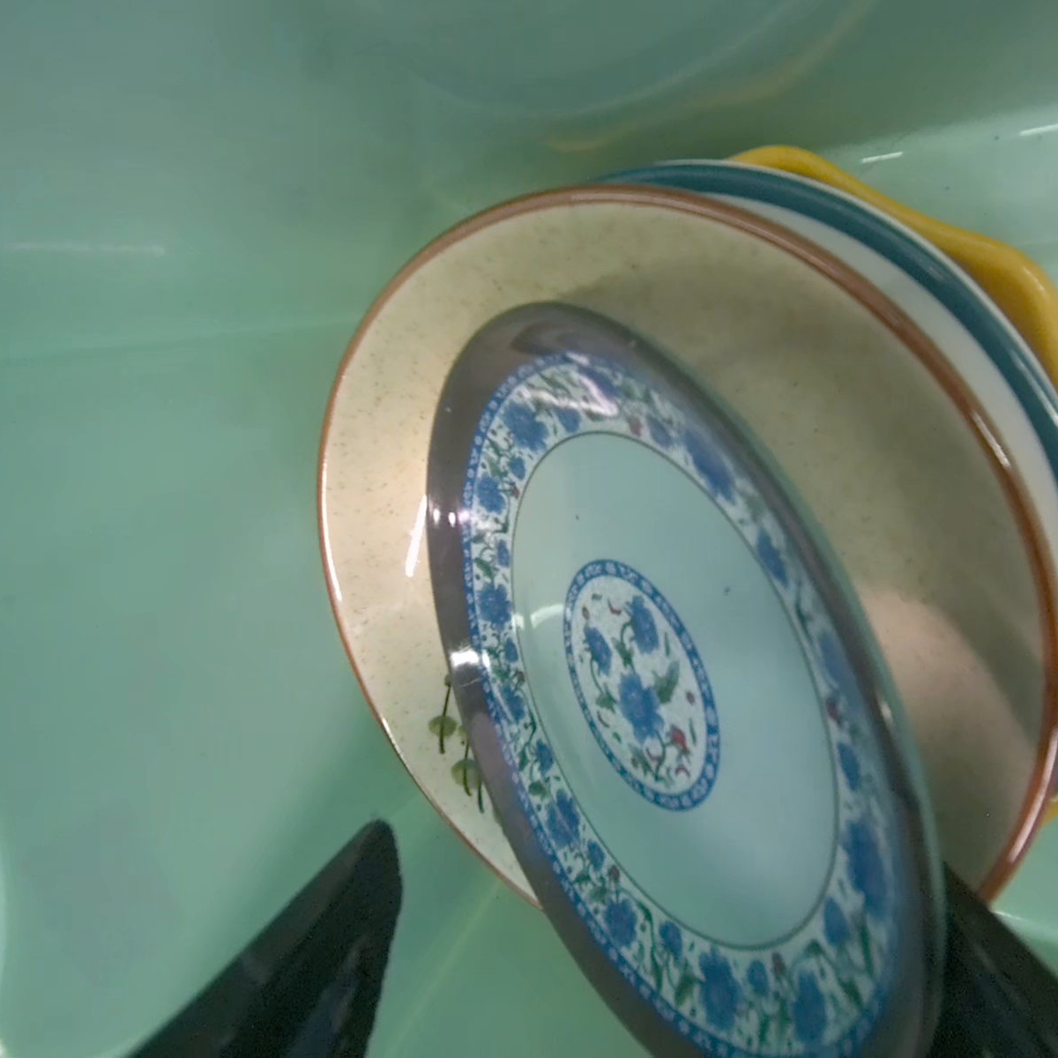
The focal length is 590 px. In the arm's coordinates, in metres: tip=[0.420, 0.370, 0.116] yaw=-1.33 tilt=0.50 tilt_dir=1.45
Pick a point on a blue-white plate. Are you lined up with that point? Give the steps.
Blue-white plate: pixel (649, 696)
Spot straight below the gripper: (696, 720)
Offset right in the picture ~ -0.015 m
Offset up in the picture ~ -0.005 m (measured in the arm's xy plane; from this camera angle, the point appears above the landing spot)
Picture right, in the arm's axes = (cos(yaw), sin(yaw)) = (cos(-1.33), sin(-1.33)) = (0.238, -0.971)
Picture up, in the arm's axes = (-sin(yaw), cos(yaw)) = (0.971, 0.238)
Move = offset right * picture right + offset up * picture up = -0.015 * (0.238, -0.971) + (-0.005) * (0.971, 0.238) = (-0.008, 0.013) m
Target = tip + move = (0.420, 0.370) + (-0.008, 0.013) = (0.412, 0.383) m
Length of the move = sqrt((-0.008)**2 + 0.013**2) = 0.015 m
Lined up (within 0.02 m)? 0.015 < 0.02, so yes
